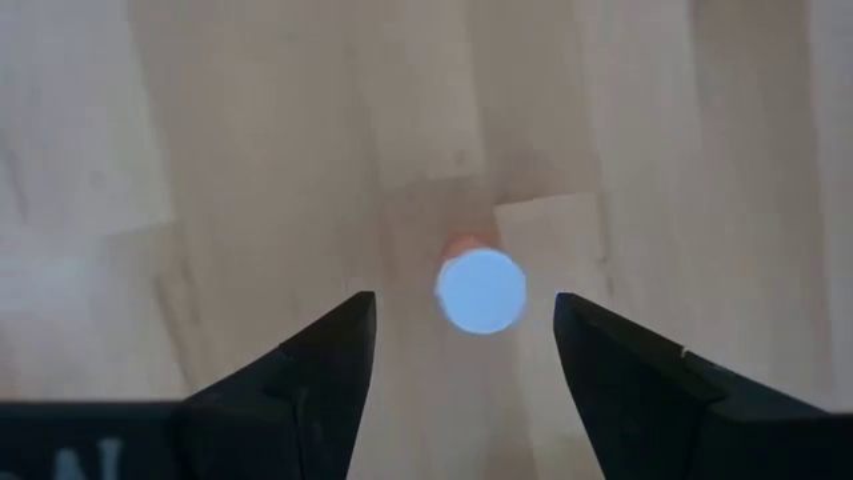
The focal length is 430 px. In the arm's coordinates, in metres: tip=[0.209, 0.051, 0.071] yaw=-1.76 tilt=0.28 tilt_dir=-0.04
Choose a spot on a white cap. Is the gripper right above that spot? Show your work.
White cap: pixel (481, 288)
Going straight down, the gripper lands at: (464, 293)
Error right in the image ≈ 0.006 m
Error up in the image ≈ 0.002 m
Image right, in the arm's axes = (cos(yaw), sin(yaw)) = (cos(-1.76), sin(-1.76)) = (-0.188, -0.982)
Image up, in the arm's axes = (-sin(yaw), cos(yaw)) = (0.982, -0.188)
Move = error right · image right + error up · image up = 0.006 · (-0.188, -0.982) + 0.002 · (0.982, -0.188) = (0.001, -0.006) m
Goal = tip + move = (0.209, 0.051) + (0.001, -0.006) = (0.210, 0.045) m
Distance to move = √(0.001² + (-0.006)²) = 0.006 m
Lined up (within 0.02 m)? 0.006 < 0.02, so yes
